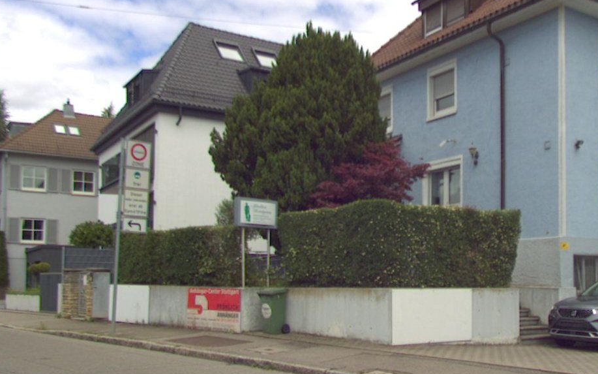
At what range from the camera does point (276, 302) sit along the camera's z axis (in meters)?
13.3

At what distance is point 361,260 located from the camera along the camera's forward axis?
12343mm

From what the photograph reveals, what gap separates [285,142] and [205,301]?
154 inches

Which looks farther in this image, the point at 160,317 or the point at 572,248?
the point at 160,317

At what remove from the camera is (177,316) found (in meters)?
15.4

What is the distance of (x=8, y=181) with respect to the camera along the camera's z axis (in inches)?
1520

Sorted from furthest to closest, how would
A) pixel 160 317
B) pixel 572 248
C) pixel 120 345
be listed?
1. pixel 160 317
2. pixel 572 248
3. pixel 120 345

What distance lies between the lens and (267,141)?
50.6 feet

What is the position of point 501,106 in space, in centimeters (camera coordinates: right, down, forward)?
(519, -199, 1641)

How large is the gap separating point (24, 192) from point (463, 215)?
3232 centimetres

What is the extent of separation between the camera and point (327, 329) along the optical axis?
12148 millimetres

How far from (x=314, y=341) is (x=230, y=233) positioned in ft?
13.9

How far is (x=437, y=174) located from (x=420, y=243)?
24.1 ft

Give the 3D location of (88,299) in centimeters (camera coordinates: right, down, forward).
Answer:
(-616, 326, 1976)

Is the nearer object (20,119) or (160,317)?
(160,317)

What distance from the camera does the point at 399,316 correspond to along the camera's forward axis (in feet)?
38.1

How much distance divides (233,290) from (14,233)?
28.4 m

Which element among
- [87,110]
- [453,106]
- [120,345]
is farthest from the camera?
[87,110]

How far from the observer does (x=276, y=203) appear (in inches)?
570

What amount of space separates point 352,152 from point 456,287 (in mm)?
4560

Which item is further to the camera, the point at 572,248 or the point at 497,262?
the point at 572,248

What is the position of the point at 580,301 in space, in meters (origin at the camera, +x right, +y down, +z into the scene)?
(5.61, 2.20, 12.35)

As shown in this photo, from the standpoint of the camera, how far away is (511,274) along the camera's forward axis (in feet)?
43.9
